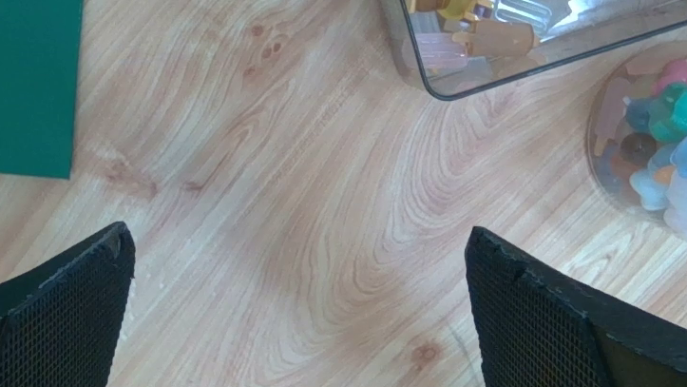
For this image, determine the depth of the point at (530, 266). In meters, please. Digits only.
0.119
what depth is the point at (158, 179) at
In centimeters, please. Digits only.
28.7
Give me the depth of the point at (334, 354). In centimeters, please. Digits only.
31.3
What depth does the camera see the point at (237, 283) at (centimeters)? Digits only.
30.1
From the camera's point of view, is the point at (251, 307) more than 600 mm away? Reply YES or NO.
NO.
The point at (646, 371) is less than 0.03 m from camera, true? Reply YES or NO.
NO.
